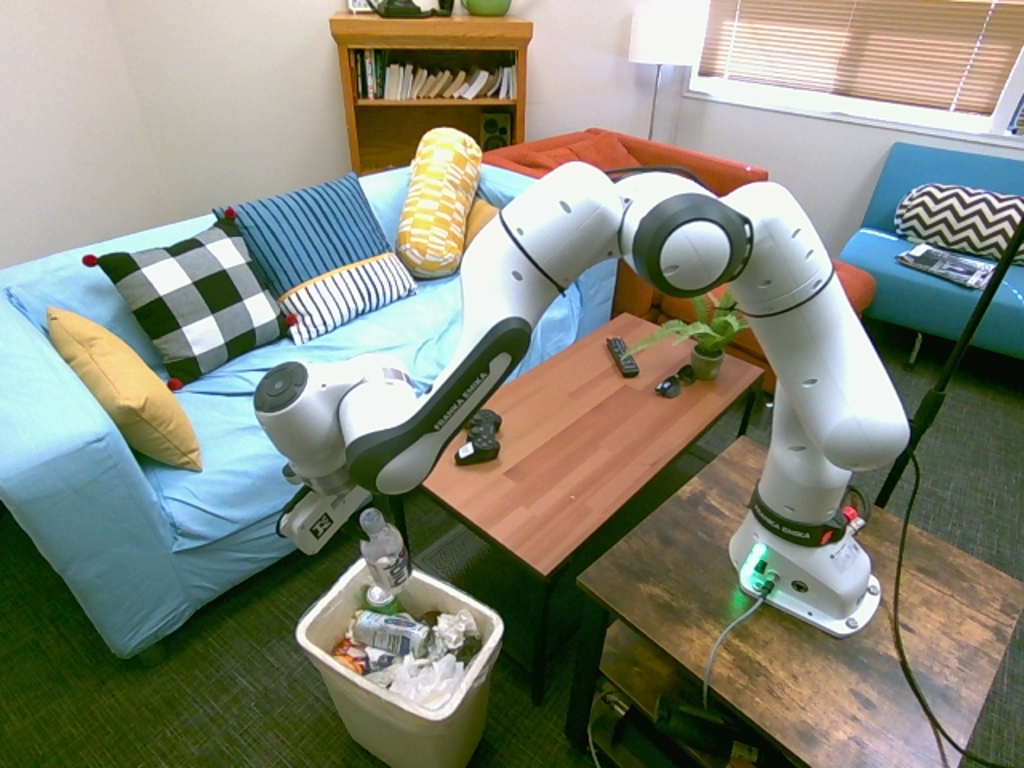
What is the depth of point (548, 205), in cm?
64.6
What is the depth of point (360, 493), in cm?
87.9
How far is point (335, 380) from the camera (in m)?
0.721
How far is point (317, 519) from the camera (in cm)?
82.8
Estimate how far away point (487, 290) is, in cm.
66.3
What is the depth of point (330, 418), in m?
0.734
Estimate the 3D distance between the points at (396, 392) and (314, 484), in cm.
17.0
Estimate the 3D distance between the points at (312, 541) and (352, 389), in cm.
23.7
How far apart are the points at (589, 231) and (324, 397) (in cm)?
34.4
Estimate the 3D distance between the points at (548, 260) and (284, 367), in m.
0.323
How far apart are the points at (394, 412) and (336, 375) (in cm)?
8.4
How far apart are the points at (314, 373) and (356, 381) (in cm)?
4.7
